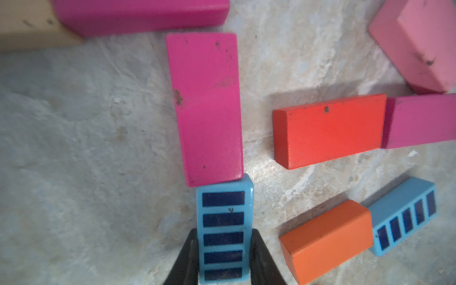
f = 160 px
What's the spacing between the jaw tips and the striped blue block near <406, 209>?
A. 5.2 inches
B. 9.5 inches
A
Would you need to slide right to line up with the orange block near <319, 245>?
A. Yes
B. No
A
